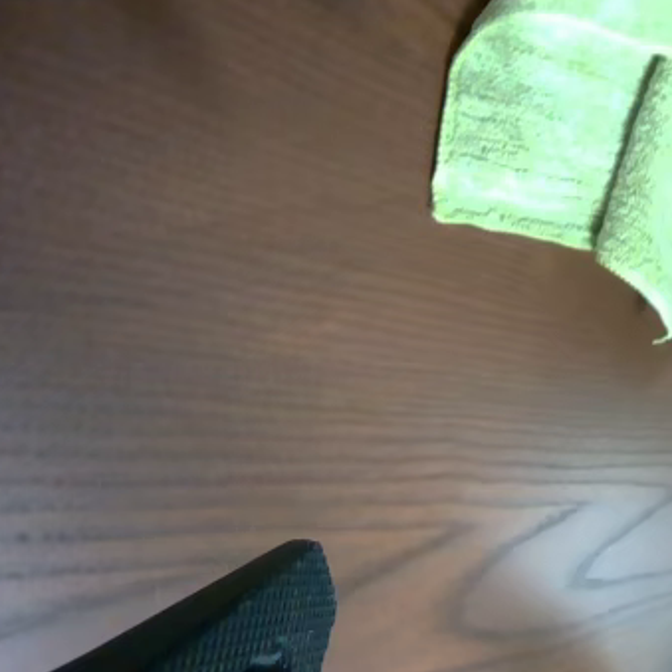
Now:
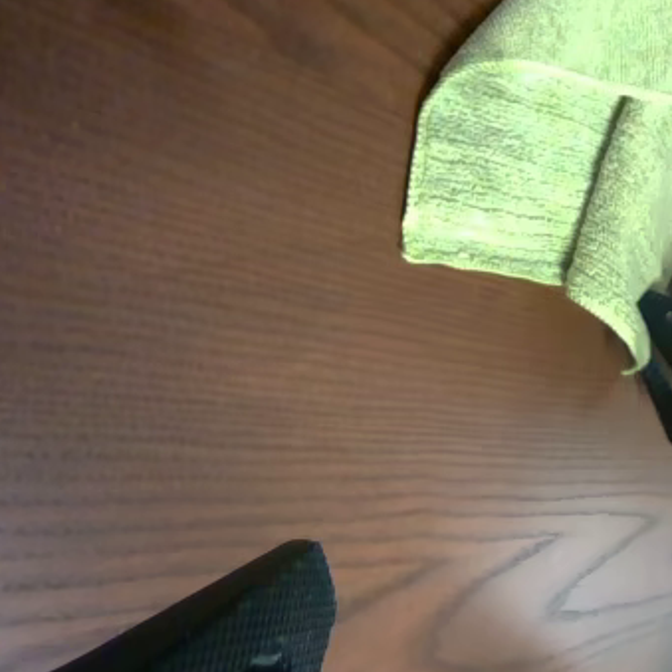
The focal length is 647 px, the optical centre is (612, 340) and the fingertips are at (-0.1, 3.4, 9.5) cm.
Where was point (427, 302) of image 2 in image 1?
[456, 263]
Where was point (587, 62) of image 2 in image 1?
[621, 18]
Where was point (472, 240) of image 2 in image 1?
[503, 201]
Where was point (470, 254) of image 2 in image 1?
[500, 215]
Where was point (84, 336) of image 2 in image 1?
[117, 288]
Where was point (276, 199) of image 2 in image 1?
[307, 152]
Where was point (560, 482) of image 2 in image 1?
[586, 450]
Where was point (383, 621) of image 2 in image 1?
[411, 583]
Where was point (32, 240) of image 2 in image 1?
[66, 189]
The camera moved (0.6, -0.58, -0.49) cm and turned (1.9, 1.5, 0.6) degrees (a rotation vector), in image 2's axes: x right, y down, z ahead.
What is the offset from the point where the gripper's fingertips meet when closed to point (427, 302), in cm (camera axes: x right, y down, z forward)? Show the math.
Match in image 1: (456, 263)
Lens distortion: small
Without the rotation = (456, 263) rotated by (-1.9, -1.5, -0.6) degrees = (438, 286)
Parallax in y = 286 − 302 = -16 px
Pixels from centre = 286 − 340 = -54 px
Depth = (focal length × move down − pixels from centre × move ahead) ÷ parallax = (647 × (-0.58) − (-54) × (-0.49)) ÷ (-16) = (-375.26 − 26.46) ÷ (-16) = -401.72 ÷ (-16) = 25.1 cm
Right of the camera = (x − centre x) × depth ÷ focal length = (427 − 612) × 25.1 ÷ 647 = -7.2 cm
Down from the camera = (y − centre y) × depth ÷ focal length = (302 − 340) × 25.1 ÷ 647 = -1.5 cm
Offset = (right, down, depth) − fingertips = (-7.2, -1.5, 25.1) − (-0.1, 3.4, 9.5) = (-7.1, -4.9, 15.6) cm
Between the fingers? no
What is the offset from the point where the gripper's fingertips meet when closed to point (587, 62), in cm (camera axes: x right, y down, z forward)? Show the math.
Match in image 1: (621, 18)
Lens distortion: small
Without the rotation = (621, 18) rotated by (-1.9, -1.5, -0.6) degrees = (601, 44)
Parallax in y = 44 − 62 = -18 px
Pixels from centre = 44 − 340 = -296 px
Depth = (focal length × move down − pixels from centre × move ahead) ÷ parallax = (647 × (-0.58) − (-296) × (-0.49)) ÷ (-18) = (-375.26 − 145.04) ÷ (-18) = -520.3 ÷ (-18) = 28.9 cm
Right of the camera = (x − centre x) × depth ÷ focal length = (587 − 612) × 28.9 ÷ 647 = -1.1 cm
Down from the camera = (y − centre y) × depth ÷ focal length = (62 − 340) × 28.9 ÷ 647 = -12.4 cm
Offset = (right, down, depth) − fingertips = (-1.1, -12.4, 28.9) − (-0.1, 3.4, 9.5) = (-1.0, -15.8, 19.4) cm
Between the fingers? no
